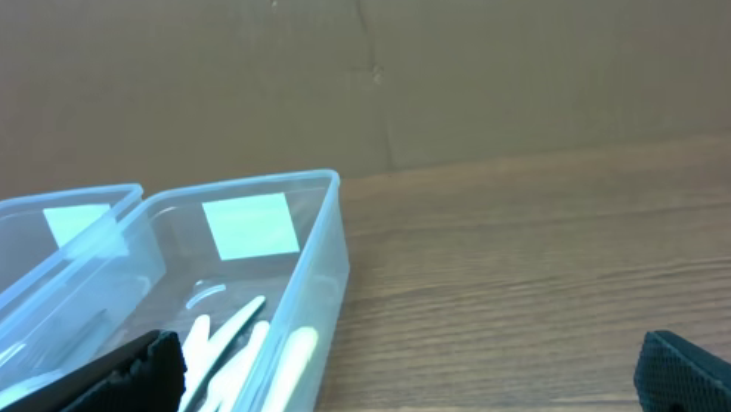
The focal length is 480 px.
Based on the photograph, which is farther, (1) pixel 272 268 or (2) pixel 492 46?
(2) pixel 492 46

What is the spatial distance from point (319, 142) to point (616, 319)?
42.6 centimetres

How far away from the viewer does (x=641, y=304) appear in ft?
1.103

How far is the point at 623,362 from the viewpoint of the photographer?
0.299m

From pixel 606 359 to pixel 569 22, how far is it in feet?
1.255

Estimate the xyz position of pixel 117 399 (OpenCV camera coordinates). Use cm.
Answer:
(-3.9, 3.0, 8.0)

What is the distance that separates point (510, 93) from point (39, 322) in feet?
1.667

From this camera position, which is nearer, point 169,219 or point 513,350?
point 513,350

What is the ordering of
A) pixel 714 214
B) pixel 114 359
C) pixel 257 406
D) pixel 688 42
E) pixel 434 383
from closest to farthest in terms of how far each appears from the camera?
pixel 114 359 < pixel 257 406 < pixel 434 383 < pixel 714 214 < pixel 688 42

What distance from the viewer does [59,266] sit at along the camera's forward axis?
0.388m

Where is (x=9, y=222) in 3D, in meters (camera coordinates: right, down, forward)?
(-0.376, 0.016, 0.537)

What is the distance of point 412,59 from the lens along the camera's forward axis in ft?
1.863

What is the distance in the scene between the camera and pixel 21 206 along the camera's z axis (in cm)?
53.1

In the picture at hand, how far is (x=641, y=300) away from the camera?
339 millimetres

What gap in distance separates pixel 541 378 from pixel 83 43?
0.654m

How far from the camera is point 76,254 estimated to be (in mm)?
393

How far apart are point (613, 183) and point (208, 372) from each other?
0.425 m

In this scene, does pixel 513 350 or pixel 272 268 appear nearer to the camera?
pixel 513 350

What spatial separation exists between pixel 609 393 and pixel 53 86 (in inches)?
28.83

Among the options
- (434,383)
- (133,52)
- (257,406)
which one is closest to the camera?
(257,406)

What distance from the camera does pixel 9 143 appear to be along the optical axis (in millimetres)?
721

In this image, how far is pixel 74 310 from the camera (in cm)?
39.8

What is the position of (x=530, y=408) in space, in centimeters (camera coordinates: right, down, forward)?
(10.1, 12.2, 28.8)
